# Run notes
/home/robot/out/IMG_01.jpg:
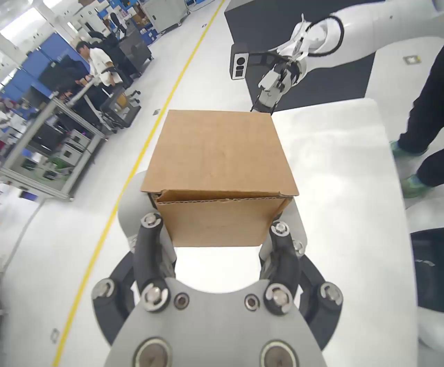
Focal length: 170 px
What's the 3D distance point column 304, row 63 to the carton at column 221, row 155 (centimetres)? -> The distance is about 39.4 centimetres.
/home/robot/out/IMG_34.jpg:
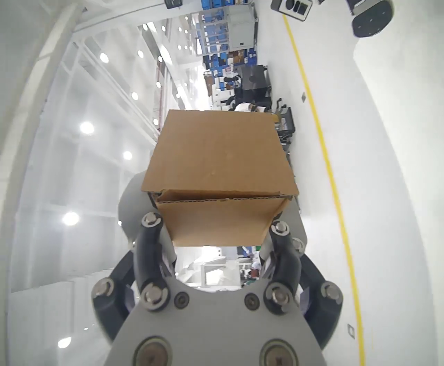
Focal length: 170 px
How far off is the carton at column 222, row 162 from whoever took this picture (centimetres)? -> Estimated at 9.7 centimetres.
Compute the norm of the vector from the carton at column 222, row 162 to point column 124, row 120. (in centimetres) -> Roughly 796.8 centimetres in a straight line.
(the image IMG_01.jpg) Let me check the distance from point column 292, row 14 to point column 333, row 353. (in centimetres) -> Best guess: 125.7 centimetres.
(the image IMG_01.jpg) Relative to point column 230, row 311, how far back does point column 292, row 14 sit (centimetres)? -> Point column 292, row 14 sits 68.3 centimetres further back.
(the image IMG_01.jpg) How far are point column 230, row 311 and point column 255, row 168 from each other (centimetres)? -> I'd say 6.9 centimetres.
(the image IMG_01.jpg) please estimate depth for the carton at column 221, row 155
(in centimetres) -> Approximately 10.2 centimetres.
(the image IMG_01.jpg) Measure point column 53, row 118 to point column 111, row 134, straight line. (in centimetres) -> Roughly 90.5 centimetres in a straight line.
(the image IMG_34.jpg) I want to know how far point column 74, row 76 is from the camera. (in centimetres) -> Around 491.7 centimetres.
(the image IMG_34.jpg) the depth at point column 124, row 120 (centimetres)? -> I'd say 660.9 centimetres.
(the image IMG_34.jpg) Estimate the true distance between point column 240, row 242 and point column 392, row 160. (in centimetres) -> Straight line: 154.2 centimetres.
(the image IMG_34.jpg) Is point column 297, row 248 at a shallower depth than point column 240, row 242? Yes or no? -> Yes.
